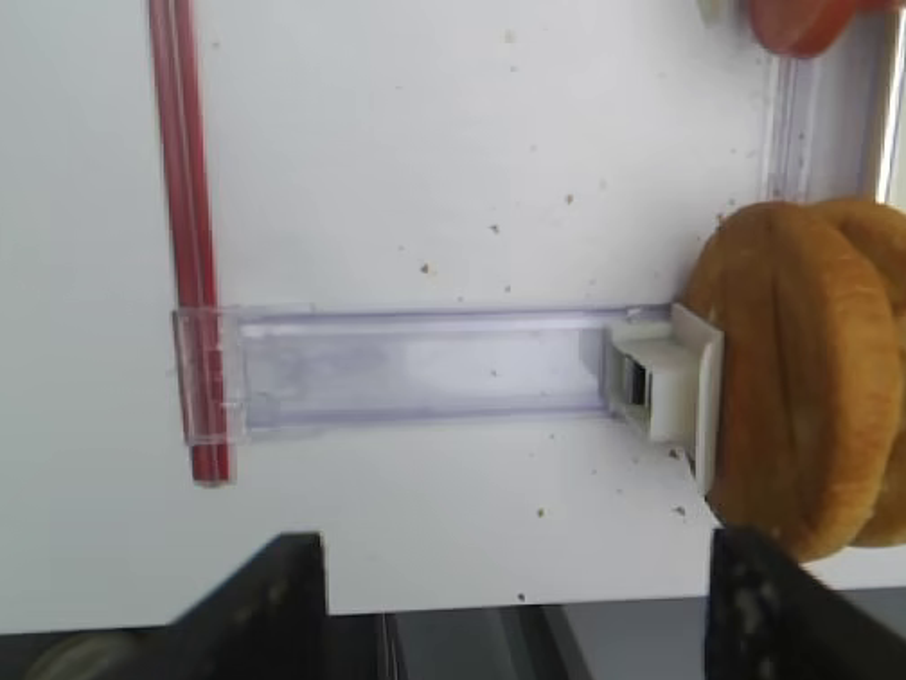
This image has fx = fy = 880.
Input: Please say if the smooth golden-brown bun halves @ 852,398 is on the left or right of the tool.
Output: right
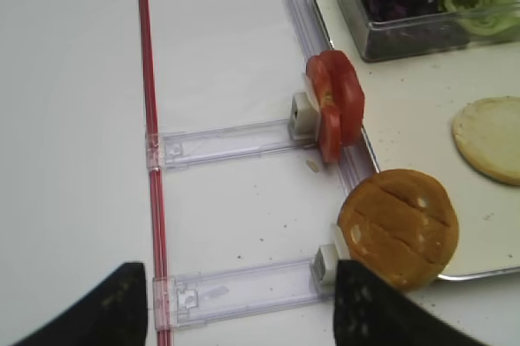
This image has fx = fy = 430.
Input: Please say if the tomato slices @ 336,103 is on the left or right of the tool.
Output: right
